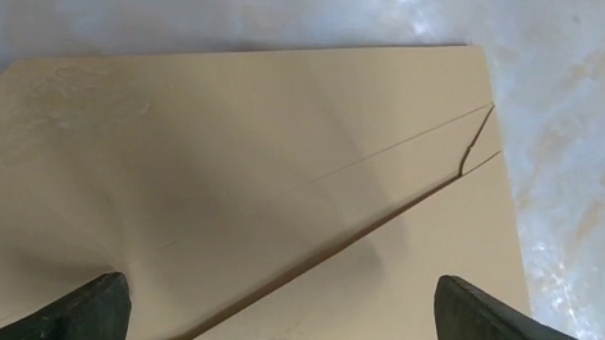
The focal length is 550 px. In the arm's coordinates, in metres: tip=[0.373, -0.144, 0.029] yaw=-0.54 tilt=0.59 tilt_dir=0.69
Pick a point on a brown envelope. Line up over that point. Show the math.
Brown envelope: at (278, 180)
Spot straight below the gripper: (268, 274)
Error right in the picture ≈ 0.003 m
Error up in the picture ≈ 0.028 m
Picture right, in the arm's axes = (cos(yaw), sin(yaw)) = (cos(-0.54), sin(-0.54)) = (0.858, -0.514)
Picture up, in the arm's axes = (-sin(yaw), cos(yaw)) = (0.514, 0.858)
Move = error right × picture right + error up × picture up = 0.003 × (0.858, -0.514) + 0.028 × (0.514, 0.858) = (0.017, 0.022) m
Target = tip + move = (0.373, -0.144) + (0.017, 0.022) = (0.390, -0.122) m
Length of the move = √(0.017² + 0.022²) = 0.028 m
Lined up to begin with (within 0.02 m)? 0.028 ≥ 0.02, so no
